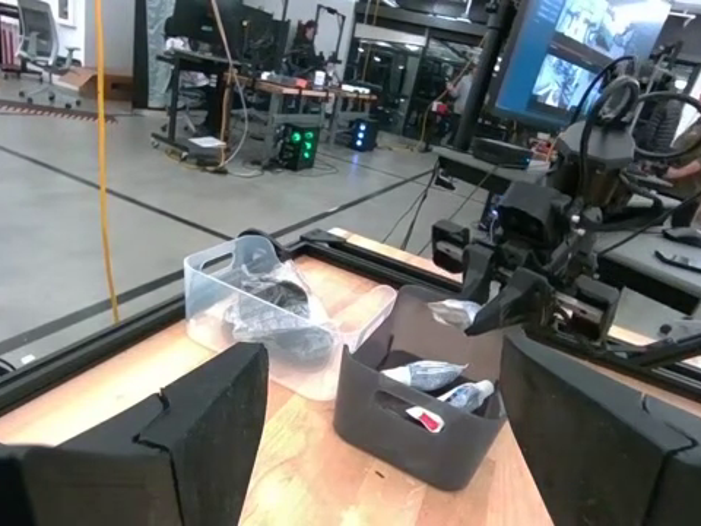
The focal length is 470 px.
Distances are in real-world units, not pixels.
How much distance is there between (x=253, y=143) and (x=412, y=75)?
1.853 m

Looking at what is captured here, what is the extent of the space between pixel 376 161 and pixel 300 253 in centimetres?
475.6

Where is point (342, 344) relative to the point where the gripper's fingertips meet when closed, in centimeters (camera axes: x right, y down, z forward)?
(-1.5, 5.4, 32.7)

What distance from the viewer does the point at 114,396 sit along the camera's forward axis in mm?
395

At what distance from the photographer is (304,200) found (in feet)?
12.969

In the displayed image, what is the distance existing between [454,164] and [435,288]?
1.917 feet

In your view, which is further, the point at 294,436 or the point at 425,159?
the point at 425,159

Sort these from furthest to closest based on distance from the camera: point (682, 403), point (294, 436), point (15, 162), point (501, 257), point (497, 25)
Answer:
point (15, 162), point (497, 25), point (682, 403), point (501, 257), point (294, 436)

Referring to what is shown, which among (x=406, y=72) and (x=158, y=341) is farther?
(x=406, y=72)

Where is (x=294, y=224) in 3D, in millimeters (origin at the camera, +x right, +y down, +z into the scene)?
(-406, -276, 3388)

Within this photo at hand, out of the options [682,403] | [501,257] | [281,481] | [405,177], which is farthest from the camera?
[405,177]

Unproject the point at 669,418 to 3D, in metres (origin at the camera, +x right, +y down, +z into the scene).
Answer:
(0.045, 0.022, 0.068)

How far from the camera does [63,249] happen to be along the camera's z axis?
238.0cm

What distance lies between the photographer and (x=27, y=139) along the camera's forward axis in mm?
4031

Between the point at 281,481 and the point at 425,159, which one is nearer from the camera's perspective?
the point at 281,481

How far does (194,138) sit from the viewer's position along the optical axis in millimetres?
4428

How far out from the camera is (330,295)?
66.1cm

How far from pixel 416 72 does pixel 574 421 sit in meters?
5.311

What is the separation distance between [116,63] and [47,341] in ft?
14.778

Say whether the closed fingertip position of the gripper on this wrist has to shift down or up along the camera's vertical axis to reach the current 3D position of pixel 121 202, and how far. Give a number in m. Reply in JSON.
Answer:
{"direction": "up", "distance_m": 0.427}

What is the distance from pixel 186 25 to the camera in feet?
12.608

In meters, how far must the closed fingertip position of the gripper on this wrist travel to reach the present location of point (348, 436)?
0.324

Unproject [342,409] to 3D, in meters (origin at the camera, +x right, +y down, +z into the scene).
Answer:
(-0.007, 0.126, 0.404)

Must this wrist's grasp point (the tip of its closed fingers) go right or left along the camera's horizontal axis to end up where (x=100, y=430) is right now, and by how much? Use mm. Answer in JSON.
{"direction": "left", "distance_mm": 41}

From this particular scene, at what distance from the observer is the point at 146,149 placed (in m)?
4.425

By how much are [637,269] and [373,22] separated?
471.5cm

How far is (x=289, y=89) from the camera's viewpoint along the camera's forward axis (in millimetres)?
3869
